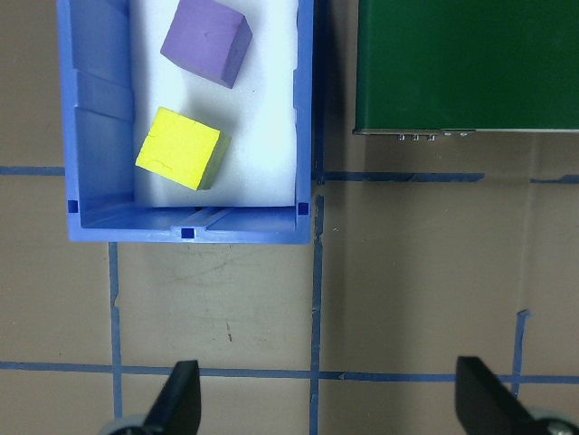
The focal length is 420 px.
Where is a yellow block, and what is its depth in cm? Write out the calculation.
Location: (184, 149)
Edges: (147, 135), (219, 165)
Apparent size = √((219 − 147)² + (165 − 135)²) = 78 px
Actual size ≈ 7.3 cm
Depth = focal length × actual size / apparent size = 420 × 7.3 / 78 = 39.3 cm
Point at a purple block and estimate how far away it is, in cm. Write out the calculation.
Location: (208, 38)
Edges: (171, 24), (245, 53)
Apparent size = √((245 − 171)² + (53 − 24)²) = 79 px
Actual size ≈ 7.3 cm
Depth = focal length × actual size / apparent size = 420 × 7.3 / 79 = 38.8 cm
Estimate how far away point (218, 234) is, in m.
0.340
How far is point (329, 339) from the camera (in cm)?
49.2
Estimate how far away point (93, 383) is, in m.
0.510
